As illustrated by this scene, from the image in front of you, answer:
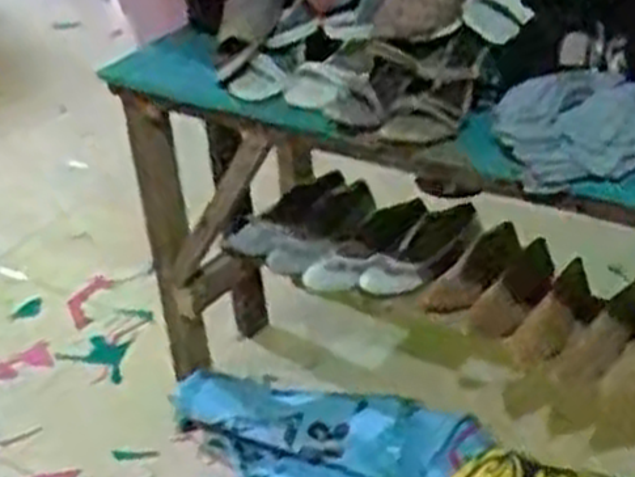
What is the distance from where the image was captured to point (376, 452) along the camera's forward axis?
162.3cm

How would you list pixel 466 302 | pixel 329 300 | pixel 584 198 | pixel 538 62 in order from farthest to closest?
1. pixel 329 300
2. pixel 466 302
3. pixel 538 62
4. pixel 584 198

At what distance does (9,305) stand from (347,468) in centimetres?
84.2

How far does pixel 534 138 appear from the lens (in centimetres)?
115.6

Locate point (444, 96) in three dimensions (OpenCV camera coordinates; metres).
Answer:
(0.158, -0.175, 1.308)

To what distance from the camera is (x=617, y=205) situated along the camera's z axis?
1143mm

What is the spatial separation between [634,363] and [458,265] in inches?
12.51

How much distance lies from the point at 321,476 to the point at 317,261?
338 millimetres

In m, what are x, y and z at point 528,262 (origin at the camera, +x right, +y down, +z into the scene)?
(0.317, 0.036, 1.562)

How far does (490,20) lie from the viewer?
1.274 meters

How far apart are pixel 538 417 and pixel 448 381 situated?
0.167m

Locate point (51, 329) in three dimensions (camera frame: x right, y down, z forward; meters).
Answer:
(-0.490, 0.172, 2.028)

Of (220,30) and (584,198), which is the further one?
(220,30)

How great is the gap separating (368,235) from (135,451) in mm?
502

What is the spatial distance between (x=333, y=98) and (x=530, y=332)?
0.466 meters

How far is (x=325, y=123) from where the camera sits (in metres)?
1.371

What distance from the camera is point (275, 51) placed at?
4.717ft

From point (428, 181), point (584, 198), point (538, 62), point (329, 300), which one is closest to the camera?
point (584, 198)

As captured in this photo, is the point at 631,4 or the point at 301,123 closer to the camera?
the point at 631,4

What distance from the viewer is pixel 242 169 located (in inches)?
58.00

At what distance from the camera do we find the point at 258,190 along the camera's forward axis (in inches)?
66.23

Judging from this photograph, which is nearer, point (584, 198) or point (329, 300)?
point (584, 198)

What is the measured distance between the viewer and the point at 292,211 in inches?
67.65
